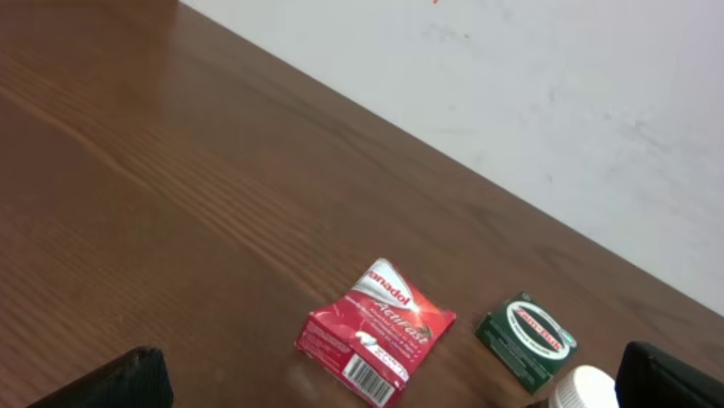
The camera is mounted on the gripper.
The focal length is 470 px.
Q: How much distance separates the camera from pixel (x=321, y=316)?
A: Roughly 11.3 inches.
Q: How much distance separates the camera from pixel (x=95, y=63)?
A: Roughly 19.1 inches.
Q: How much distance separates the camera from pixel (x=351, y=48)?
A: Roughly 24.9 inches.
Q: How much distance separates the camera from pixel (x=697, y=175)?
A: Roughly 20.5 inches.
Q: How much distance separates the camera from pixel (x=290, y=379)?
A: Roughly 11.2 inches.
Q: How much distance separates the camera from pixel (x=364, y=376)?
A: Roughly 11.0 inches.
